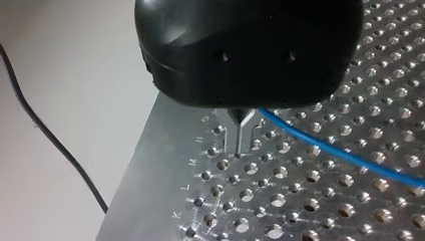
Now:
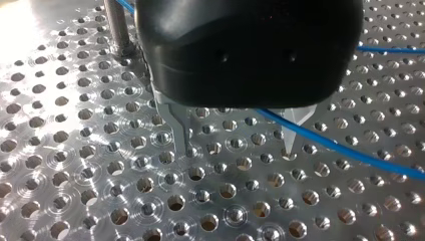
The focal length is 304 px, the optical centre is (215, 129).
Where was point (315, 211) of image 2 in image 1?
out of view
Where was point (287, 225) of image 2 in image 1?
out of view
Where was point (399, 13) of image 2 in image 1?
out of view
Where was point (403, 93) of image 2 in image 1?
out of view
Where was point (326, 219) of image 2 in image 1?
out of view
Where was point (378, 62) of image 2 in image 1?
out of view
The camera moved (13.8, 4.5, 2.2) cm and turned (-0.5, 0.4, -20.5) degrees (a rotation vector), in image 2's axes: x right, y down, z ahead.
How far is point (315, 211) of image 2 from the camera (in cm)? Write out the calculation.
In image 1: out of view, so can't triangulate
Depth: about 16.2 cm
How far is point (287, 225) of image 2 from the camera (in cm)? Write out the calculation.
In image 1: out of view, so can't triangulate
Depth: about 15.6 cm
